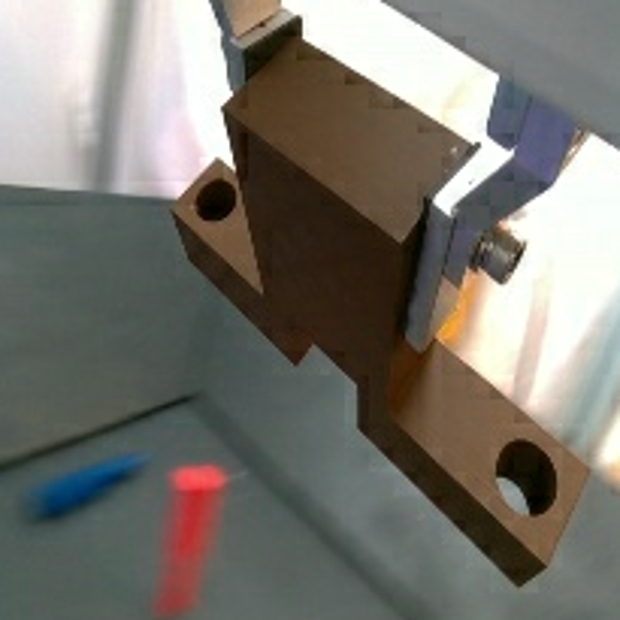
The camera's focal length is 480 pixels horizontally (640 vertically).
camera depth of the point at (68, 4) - 796 millimeters
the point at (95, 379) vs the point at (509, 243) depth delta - 415 millimeters
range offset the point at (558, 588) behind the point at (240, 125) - 311 millimeters
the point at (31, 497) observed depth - 420 millimeters
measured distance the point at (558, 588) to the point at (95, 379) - 501 millimeters
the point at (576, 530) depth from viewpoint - 462 millimeters
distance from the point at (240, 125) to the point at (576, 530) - 480 millimeters
